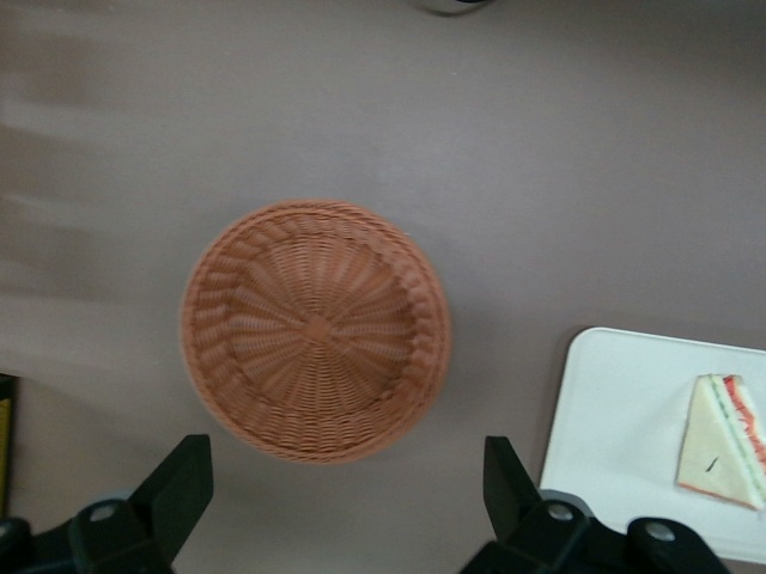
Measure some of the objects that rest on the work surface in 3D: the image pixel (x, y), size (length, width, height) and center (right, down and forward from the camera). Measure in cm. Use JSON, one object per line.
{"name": "brown wicker basket", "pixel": [314, 330], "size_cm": [28.5, 28.2, 6.1], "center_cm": [-7.4, 5.2, 52.5]}

